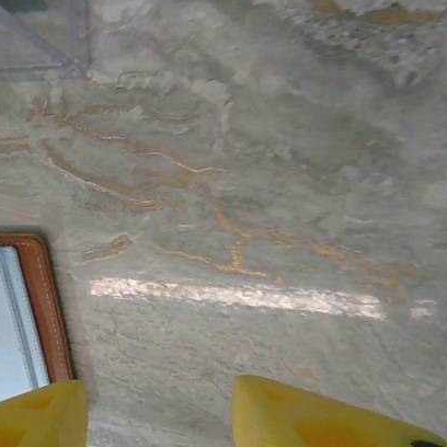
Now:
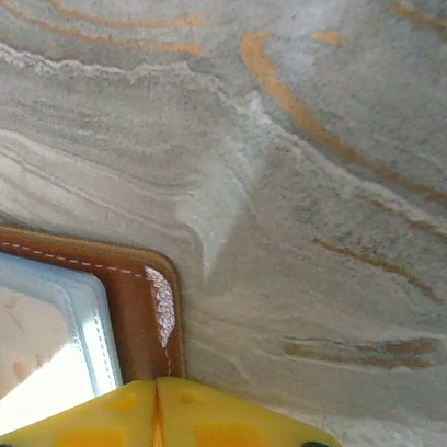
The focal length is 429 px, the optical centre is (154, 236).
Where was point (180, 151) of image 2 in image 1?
[30, 181]
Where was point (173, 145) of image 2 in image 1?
[28, 179]
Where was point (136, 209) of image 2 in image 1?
[19, 209]
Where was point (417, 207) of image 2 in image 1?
[103, 187]
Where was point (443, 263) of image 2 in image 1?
[116, 205]
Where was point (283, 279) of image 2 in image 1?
[75, 225]
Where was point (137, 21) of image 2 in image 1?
[9, 138]
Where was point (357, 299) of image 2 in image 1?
[99, 226]
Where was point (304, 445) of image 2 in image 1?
on the gripper
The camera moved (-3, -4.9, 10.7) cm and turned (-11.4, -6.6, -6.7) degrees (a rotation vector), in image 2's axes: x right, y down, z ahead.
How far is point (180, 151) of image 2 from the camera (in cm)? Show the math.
Same point in image 1: (30, 181)
Lens distortion: small
Corrected for the turn = (30, 181) rotated by (11.4, 6.6, 6.7) degrees = (90, 82)
Disparity in x = 90 − 180 = -90 px
Pixels from centre = 90 − 154 = -64 px
Depth = (focal length × move right − pixels from centre × move ahead) / disparity = (429 × (-3) − (-64) × 10.7) / (-90) = (-1287 − (-684.8)) / (-90) = -602.2 / (-90) = 6.7 cm
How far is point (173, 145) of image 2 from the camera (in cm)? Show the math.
Same point in image 1: (28, 179)
Lens distortion: small
Corrected for the turn = (28, 179) rotated by (11.4, 6.6, 6.7) degrees = (88, 79)
Disparity in x = 88 − 173 = -85 px
Pixels from centre = 88 − 154 = -66 px
Depth = (focal length × move right − pixels from centre × move ahead) / disparity = (429 × (-3) − (-66) × 10.7) / (-85) = (-1287 − (-706.2)) / (-85) = -580.8 / (-85) = 6.8 cm
